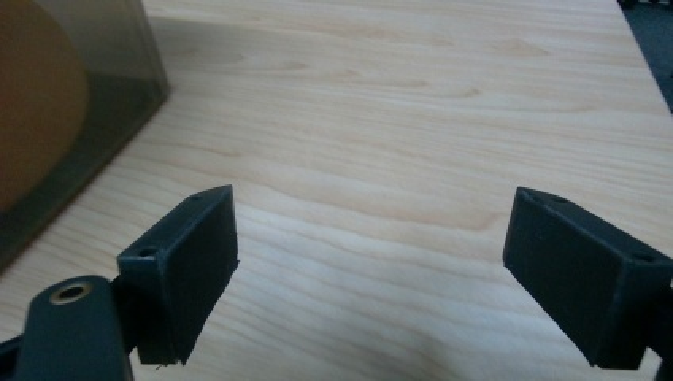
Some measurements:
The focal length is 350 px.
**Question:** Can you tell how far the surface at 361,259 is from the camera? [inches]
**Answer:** about 5.7 in

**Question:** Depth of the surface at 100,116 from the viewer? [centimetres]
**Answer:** about 17.7 cm

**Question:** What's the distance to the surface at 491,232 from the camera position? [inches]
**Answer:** about 5.9 in

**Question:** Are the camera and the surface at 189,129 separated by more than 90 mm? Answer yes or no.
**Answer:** yes

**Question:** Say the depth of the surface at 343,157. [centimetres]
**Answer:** about 18.3 cm

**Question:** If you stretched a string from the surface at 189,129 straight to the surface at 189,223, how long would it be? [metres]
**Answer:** about 0.148 m

